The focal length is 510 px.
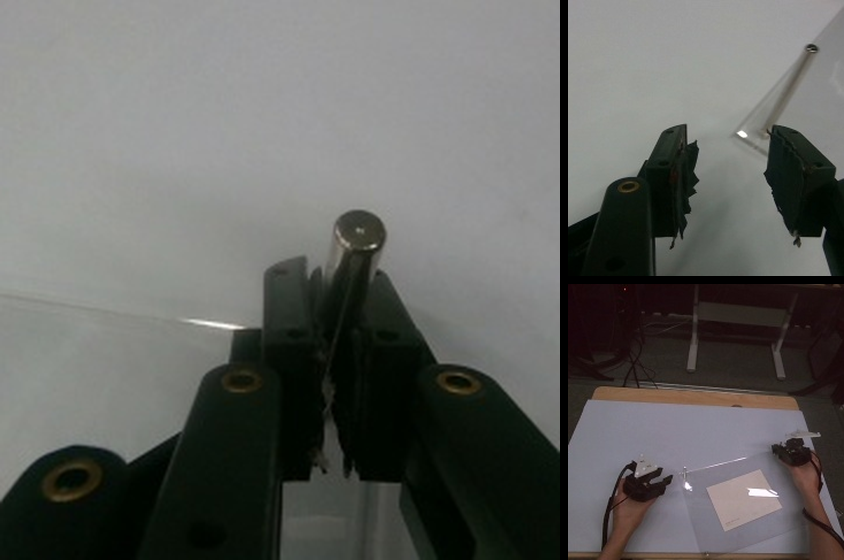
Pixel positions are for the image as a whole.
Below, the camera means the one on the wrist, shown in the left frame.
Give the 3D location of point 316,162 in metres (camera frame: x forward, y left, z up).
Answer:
(0.157, -0.011, 0.036)

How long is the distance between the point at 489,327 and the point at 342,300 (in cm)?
6.4

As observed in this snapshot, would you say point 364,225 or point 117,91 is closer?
point 364,225

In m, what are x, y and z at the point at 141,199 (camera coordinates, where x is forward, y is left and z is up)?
(0.150, 0.041, 0.024)

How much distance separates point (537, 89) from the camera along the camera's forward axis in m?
0.173

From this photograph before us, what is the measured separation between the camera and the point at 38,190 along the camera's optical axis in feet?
0.499

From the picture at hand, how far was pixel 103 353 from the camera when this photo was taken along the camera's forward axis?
0.411ft

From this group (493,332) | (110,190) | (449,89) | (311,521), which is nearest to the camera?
(311,521)

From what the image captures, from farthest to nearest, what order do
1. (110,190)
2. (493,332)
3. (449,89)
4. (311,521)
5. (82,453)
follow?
(449,89) > (110,190) > (493,332) > (311,521) > (82,453)

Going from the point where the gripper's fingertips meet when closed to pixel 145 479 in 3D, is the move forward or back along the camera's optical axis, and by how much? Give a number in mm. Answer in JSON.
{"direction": "back", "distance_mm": 49}

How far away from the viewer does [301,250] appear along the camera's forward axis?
14.1 cm

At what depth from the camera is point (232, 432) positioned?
62mm

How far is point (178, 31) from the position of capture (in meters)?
0.190

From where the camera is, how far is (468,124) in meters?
0.165

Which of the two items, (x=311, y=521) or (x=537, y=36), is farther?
(x=537, y=36)

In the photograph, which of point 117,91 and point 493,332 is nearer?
point 493,332

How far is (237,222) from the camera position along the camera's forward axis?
14.6cm

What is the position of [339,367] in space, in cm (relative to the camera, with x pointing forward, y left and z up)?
(8.9, -1.0, -1.5)

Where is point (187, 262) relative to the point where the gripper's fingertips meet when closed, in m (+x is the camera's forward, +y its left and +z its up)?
(0.027, 0.032, 0.011)

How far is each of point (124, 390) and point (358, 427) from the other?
2.55 inches

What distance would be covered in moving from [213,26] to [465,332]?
0.145m

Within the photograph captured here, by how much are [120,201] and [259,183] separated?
42 mm

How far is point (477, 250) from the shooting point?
0.462 ft

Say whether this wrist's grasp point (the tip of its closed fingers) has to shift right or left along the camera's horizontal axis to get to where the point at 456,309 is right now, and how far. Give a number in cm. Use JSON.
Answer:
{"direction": "right", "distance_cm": 3.9}

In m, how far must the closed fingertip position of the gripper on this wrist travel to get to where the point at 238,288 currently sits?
0.029

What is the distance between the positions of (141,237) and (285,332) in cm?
7.8

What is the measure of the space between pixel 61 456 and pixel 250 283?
0.080 meters
